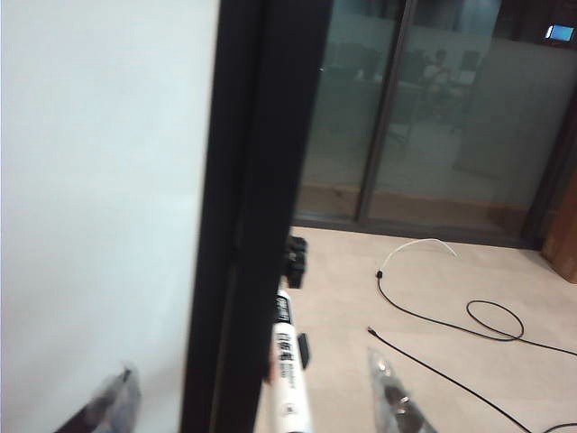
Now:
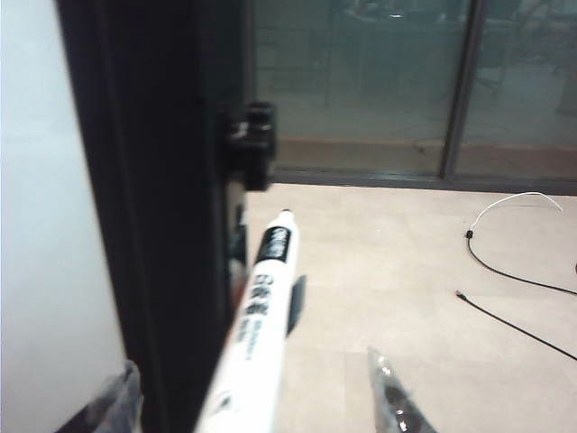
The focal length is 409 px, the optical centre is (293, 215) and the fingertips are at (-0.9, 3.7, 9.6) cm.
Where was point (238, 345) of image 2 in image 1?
[284, 379]
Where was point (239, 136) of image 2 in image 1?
[290, 258]
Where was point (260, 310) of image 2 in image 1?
[288, 357]
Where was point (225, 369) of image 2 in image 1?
[281, 392]
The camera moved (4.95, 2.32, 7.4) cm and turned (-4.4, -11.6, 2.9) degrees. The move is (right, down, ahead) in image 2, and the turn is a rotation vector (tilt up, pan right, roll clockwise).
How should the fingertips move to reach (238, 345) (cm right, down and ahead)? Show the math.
In image 1: (284, 379)
Lens distortion: small
Without the rotation = (284, 379) rotated by (4.4, 11.6, -2.9) degrees = (374, 344)
Shift in x = 374 - 238 = 136 px
Pixels from centre = 374 - 293 = 81 px
Depth = (focal length * move right - pixels from centre * move ahead) / shift = (409 * 4.95 - 81 * 7.4) / 136 = (2024.55 - 599.4) / 136 = 1425.15 / 136 = 10.5 cm
Right of the camera = (x - centre x) * depth / focal length = (238 - 293) * 10.5 / 409 = -1.4 cm
Down from the camera = (y - centre y) * depth / focal length = (345 - 215) * 10.5 / 409 = 3.3 cm
Offset = (right, down, depth) - fingertips = (-1.4, 3.3, 10.5) - (-0.9, 3.7, 9.6) = (-0.5, -0.4, 0.9) cm
Between the fingers? maybe
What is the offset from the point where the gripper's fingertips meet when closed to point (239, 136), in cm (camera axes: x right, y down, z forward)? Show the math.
In image 1: (290, 258)
Lens distortion: small
Without the rotation = (290, 258) rotated by (4.4, 11.6, -2.9) degrees = (375, 225)
Shift in x = 375 - 239 = 136 px
Pixels from centre = 375 - 293 = 82 px
Depth = (focal length * move right - pixels from centre * move ahead) / shift = (409 * 4.95 - 82 * 7.4) / 136 = (2024.55 - 606.8) / 136 = 1417.75 / 136 = 10.4 cm
Right of the camera = (x - centre x) * depth / focal length = (239 - 293) * 10.4 / 409 = -1.4 cm
Down from the camera = (y - centre y) * depth / focal length = (136 - 215) * 10.4 / 409 = -2.0 cm
Offset = (right, down, depth) - fingertips = (-1.4, -2.0, 10.4) - (-0.9, 3.7, 9.6) = (-0.5, -5.7, 0.8) cm
Between the fingers? no
